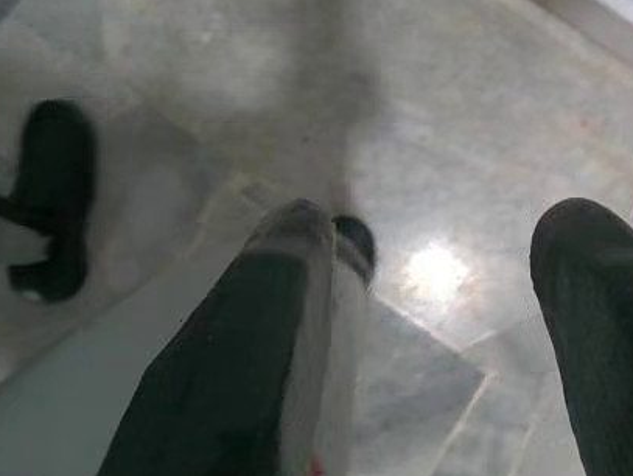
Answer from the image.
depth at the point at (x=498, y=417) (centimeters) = 62.8
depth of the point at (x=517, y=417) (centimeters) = 62.6
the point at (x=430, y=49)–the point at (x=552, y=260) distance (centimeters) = 54.2
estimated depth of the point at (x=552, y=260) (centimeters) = 9.0
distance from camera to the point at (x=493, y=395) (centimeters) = 62.6
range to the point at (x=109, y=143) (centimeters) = 64.5
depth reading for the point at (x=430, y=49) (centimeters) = 59.2
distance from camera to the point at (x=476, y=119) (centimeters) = 59.6
